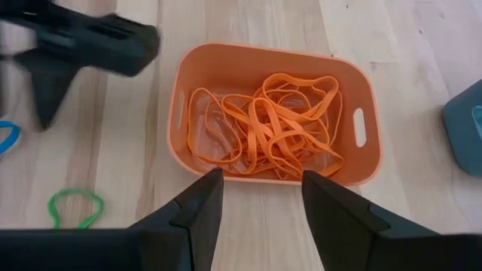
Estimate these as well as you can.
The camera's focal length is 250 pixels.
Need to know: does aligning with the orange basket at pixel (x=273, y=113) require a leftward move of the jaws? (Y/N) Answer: N
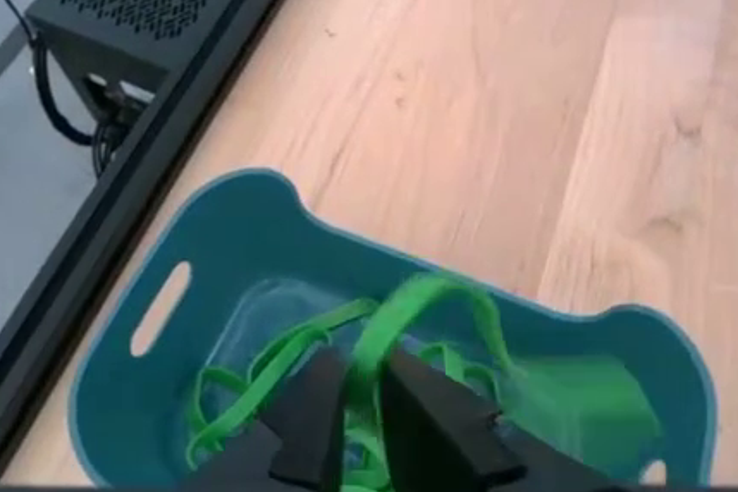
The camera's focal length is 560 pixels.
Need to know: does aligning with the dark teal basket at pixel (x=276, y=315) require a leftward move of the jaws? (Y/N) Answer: Y
